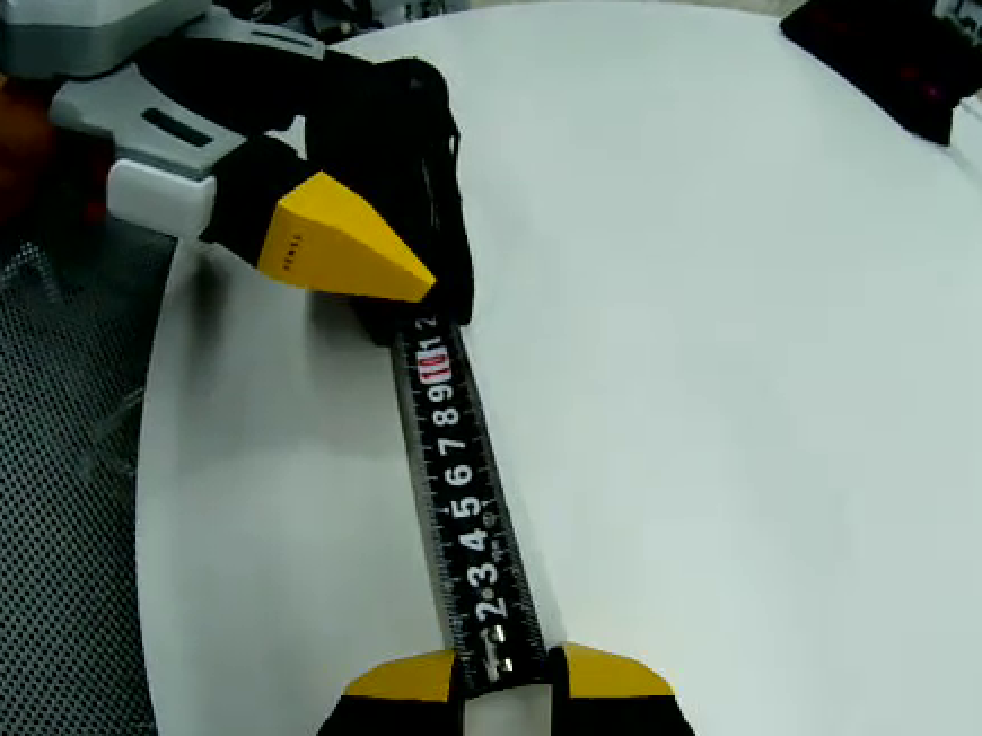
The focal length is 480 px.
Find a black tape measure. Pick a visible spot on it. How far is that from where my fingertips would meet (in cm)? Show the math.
Where the fingertips would meet: at (521, 630), depth ≈ 12.5 cm
Black tape measure: at (481, 581), depth ≈ 11.2 cm
Ahead = object depth - fingertip depth = 11.2 - 12.5 = -1.3 cm
Right of the fingertips ≈ -1.0 cm
Down from the fingertips ≈ -2.0 cm
Distance = √(ahead² + right² + down²) = √((-1.3)² + (-1.0)² + (-2.0)²) = 2.6 cm
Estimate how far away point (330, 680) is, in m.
0.12
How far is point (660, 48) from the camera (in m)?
0.28
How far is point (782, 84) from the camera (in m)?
0.26
